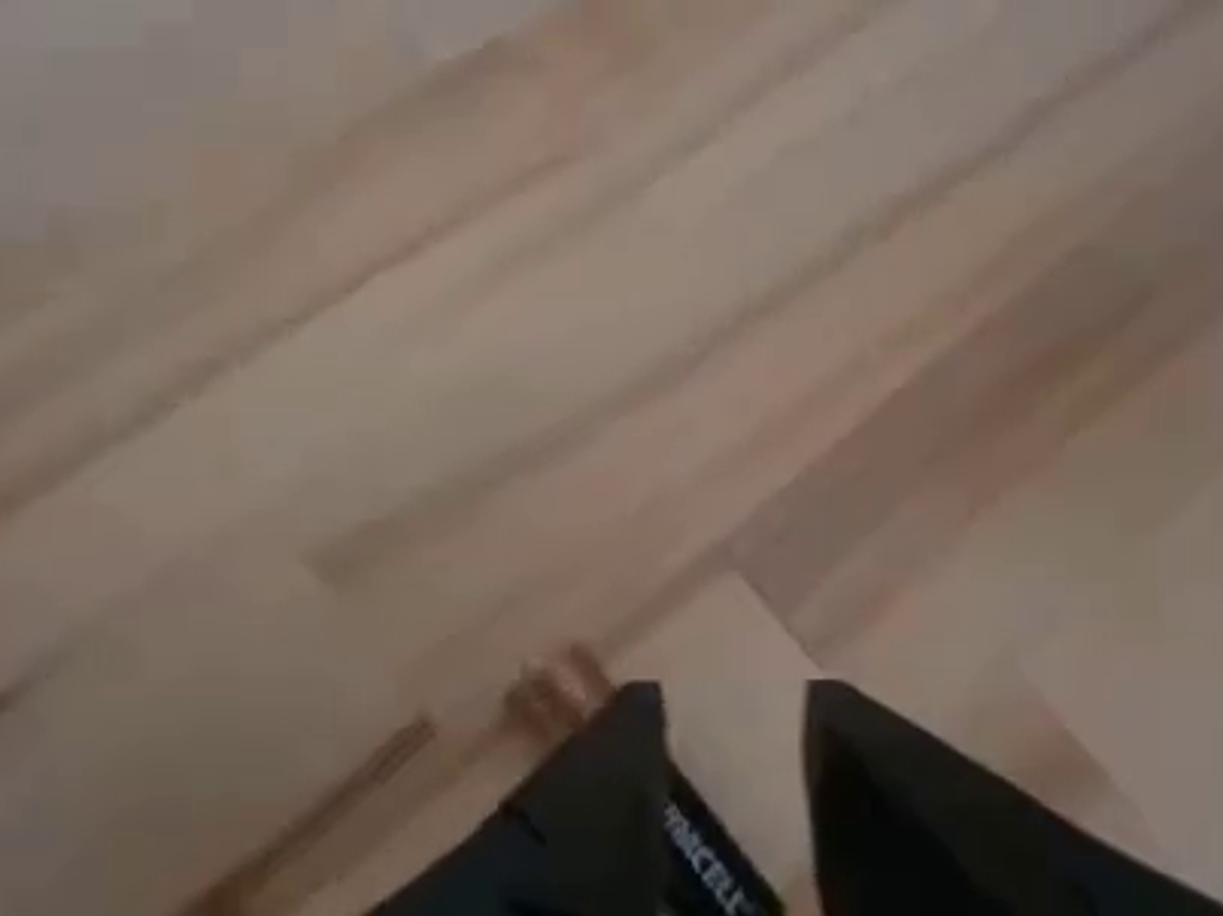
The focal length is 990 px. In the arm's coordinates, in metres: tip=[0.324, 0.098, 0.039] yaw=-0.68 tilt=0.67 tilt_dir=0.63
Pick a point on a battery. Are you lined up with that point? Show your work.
Battery: pixel (708, 881)
Going straight down, the gripper lands at: (652, 757)
Offset right in the picture ~ 0.006 m
Offset up in the picture ~ -0.017 m
Picture right, in the arm's axes = (cos(yaw), sin(yaw)) = (cos(-0.68), sin(-0.68)) = (0.778, -0.629)
Picture up, in the arm's axes = (-sin(yaw), cos(yaw)) = (0.629, 0.778)
Move = offset right * picture right + offset up * picture up = 0.006 * (0.778, -0.629) + (-0.017) * (0.629, 0.778) = (-0.006, -0.017) m
New position = tip + move = (0.324, 0.098) + (-0.006, -0.017) = (0.318, 0.081) m
Distance to move = sqrt((-0.006)**2 + (-0.017)**2) = 0.018 m
Lined up (within 0.02 m)? 0.018 < 0.02, so yes
